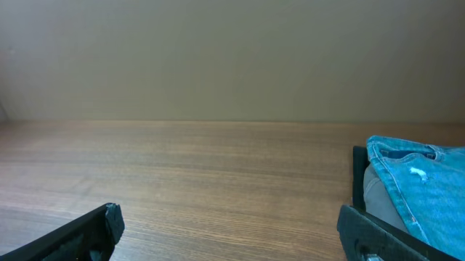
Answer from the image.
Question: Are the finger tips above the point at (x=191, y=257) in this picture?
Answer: Yes

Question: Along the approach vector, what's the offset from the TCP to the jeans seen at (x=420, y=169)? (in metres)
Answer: Roughly 0.210 m

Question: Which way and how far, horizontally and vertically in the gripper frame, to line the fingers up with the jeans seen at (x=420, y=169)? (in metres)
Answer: Right: 0.270 m; down: 0.118 m

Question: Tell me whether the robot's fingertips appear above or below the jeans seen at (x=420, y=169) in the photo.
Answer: Below

